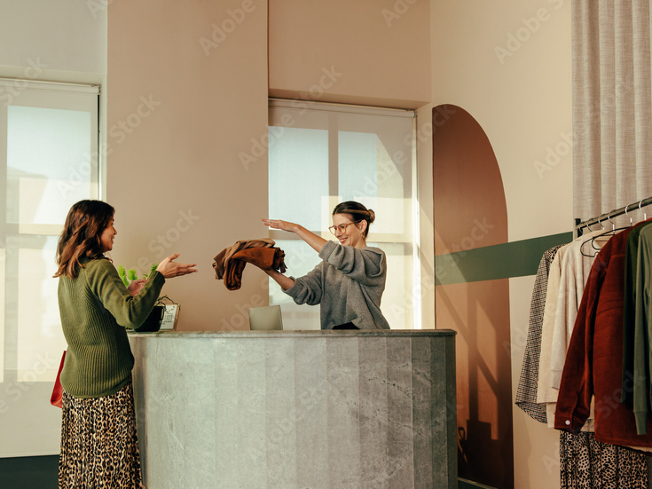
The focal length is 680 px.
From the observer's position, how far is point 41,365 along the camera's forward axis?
4142mm

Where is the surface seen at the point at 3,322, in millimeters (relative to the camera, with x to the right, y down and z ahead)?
(-1916, 465, 4115)

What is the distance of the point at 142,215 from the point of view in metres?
4.08

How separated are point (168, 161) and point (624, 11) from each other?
2.64 meters

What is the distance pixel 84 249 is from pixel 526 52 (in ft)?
7.93

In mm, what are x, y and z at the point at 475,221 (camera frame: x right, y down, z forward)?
(898, -138, 4074)

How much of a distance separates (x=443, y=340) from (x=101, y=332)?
4.35 feet

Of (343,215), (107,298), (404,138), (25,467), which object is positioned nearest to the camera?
(107,298)

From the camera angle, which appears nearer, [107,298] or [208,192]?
[107,298]

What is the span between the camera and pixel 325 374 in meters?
2.30

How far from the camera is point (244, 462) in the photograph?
7.67ft

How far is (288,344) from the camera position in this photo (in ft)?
7.62

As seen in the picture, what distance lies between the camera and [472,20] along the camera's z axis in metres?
4.16

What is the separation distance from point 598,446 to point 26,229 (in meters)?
3.41

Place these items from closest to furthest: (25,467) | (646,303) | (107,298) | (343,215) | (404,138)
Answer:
(646,303)
(107,298)
(343,215)
(25,467)
(404,138)

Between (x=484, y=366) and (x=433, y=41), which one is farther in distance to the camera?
(x=433, y=41)

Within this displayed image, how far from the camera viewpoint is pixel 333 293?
3277 millimetres

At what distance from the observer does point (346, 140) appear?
4.75 meters

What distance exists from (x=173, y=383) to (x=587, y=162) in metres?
1.92

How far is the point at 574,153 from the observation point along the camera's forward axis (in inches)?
115

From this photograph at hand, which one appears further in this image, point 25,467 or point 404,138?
point 404,138

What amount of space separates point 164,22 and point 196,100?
20.2 inches

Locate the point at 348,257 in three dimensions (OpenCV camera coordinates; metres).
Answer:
(0.10, 0.06, 3.07)
